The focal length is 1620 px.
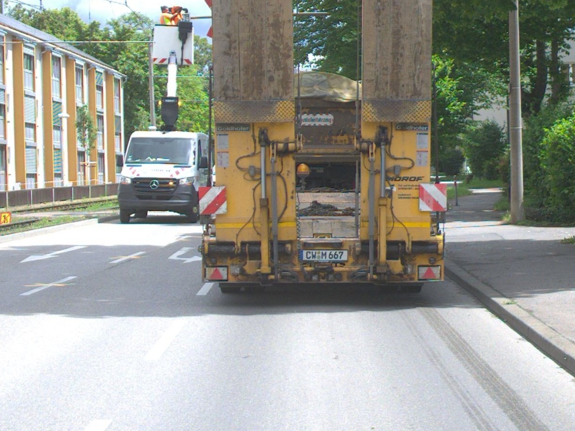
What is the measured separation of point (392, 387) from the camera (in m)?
11.2

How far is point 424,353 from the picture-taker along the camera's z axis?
43.6ft

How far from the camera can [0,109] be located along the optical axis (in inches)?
2543

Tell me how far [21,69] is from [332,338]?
67.5 metres

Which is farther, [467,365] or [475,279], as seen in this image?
[475,279]

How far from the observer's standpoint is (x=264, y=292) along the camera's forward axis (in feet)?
59.3

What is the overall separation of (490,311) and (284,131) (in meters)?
2.86

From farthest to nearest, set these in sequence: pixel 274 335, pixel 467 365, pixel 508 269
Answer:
pixel 508 269 > pixel 274 335 > pixel 467 365

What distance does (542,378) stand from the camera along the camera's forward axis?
38.3ft

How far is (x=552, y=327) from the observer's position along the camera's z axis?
14169 mm

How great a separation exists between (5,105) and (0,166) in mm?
12554

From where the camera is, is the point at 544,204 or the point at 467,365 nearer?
the point at 467,365

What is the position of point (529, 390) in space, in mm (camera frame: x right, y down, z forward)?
(1649, 1182, 11049)

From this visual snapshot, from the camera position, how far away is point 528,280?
1979cm

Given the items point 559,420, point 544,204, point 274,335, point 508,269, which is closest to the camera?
point 559,420

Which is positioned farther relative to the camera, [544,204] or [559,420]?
[544,204]

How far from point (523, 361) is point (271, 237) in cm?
428

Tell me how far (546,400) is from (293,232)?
6.20 meters

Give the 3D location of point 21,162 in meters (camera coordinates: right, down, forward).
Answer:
(-13.05, -2.59, 79.95)

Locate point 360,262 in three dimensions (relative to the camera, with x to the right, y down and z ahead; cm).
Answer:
(74, 48, 1658)

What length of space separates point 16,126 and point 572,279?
62517 mm

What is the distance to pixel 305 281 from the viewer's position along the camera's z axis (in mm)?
16541

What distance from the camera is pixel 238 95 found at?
53.2 feet
